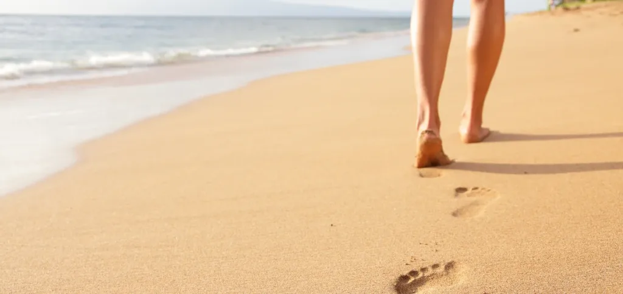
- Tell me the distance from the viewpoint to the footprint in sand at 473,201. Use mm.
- Roughly 3269 millimeters.
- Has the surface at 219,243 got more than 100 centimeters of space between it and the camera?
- yep
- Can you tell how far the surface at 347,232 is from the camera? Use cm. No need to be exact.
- 306 centimeters from the camera.
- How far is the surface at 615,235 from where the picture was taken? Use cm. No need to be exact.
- Roughly 286 centimeters.
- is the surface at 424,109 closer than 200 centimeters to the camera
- nope
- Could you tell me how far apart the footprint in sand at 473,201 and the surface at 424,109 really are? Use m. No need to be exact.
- I get 0.56 meters.
